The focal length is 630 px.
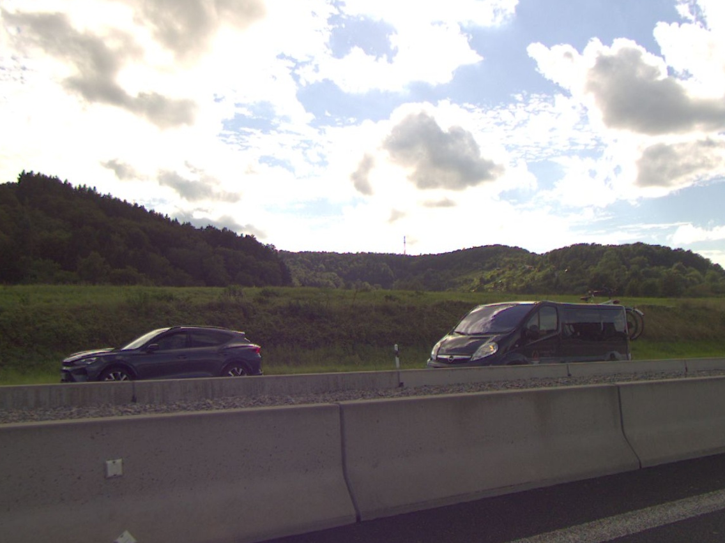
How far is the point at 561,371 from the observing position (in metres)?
10.3

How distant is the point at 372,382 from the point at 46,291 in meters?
21.8

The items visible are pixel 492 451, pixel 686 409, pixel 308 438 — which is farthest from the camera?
pixel 686 409

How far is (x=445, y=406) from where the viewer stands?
5329 millimetres

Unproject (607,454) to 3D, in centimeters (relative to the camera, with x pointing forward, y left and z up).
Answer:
(636, -238, -173)

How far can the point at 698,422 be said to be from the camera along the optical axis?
25.2 feet

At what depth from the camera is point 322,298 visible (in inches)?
1190

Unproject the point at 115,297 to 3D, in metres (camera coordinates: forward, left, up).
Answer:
(24.66, 10.03, -0.97)

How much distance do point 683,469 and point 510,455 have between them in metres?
2.03

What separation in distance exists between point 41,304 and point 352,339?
13212mm

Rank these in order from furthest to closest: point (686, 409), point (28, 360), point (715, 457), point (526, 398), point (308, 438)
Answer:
point (28, 360)
point (686, 409)
point (715, 457)
point (526, 398)
point (308, 438)

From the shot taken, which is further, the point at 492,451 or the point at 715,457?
the point at 715,457

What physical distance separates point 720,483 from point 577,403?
1331 mm

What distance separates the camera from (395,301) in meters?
33.6

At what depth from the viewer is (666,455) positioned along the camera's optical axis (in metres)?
6.83

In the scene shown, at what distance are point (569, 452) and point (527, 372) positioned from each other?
3.73m

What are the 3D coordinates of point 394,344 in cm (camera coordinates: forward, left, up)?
(2510, -122, -279)

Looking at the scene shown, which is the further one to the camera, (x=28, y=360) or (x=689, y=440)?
(x=28, y=360)

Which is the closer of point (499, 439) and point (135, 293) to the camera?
point (499, 439)

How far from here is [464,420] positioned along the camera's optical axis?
17.8 feet

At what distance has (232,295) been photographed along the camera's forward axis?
2805 cm

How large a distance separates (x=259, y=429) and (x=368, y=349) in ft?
78.2

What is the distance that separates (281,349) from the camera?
14675mm
